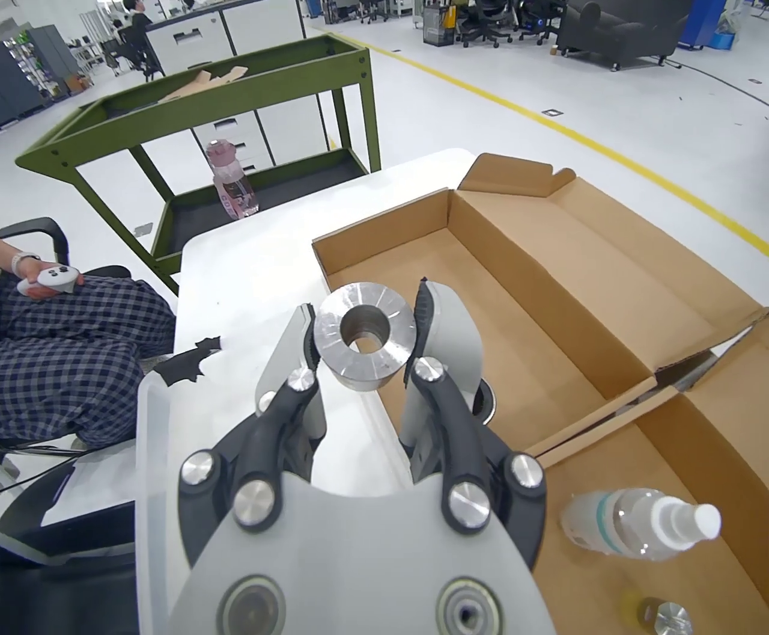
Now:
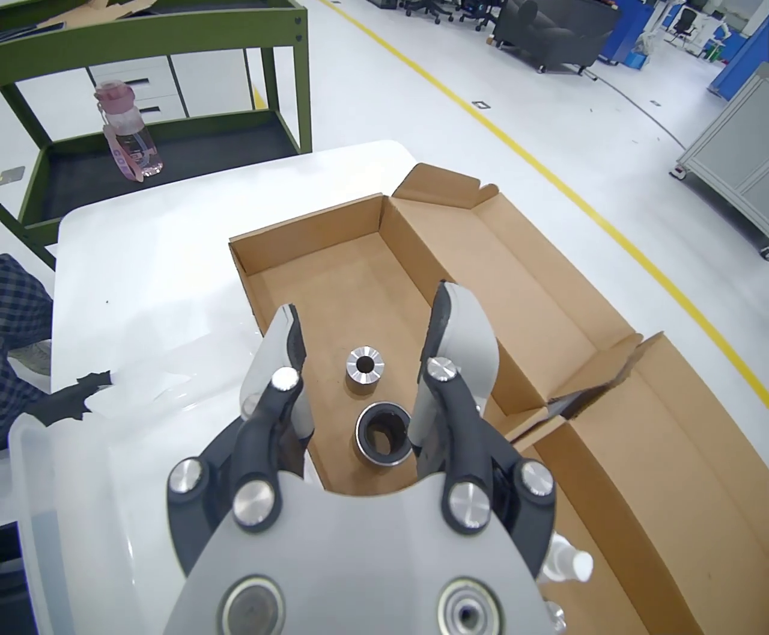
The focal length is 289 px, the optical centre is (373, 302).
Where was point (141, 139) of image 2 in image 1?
[242, 186]
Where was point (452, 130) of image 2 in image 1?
[522, 141]
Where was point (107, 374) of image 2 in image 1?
[217, 339]
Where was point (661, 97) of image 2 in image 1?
[760, 74]
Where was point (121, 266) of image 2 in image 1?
[230, 275]
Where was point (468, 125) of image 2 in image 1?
[538, 135]
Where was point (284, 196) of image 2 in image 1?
[359, 208]
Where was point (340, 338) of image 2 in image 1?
hidden
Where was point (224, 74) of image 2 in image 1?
[303, 127]
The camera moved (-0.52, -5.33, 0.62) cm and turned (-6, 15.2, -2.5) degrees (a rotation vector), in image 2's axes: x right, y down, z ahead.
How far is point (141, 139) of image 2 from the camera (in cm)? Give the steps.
In image 1: (242, 186)
Lens distortion: too large to triangulate
Depth by eye ≈ 67.1 cm
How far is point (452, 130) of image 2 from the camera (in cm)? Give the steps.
In image 1: (522, 141)
Lens distortion: small
Corrected for the turn = (522, 141) rotated by (6, -15.2, 2.5) degrees = (448, 122)
Parallax in y = 122 - 130 = -8 px, too small to triangulate
Depth by eye ≈ 180.6 cm
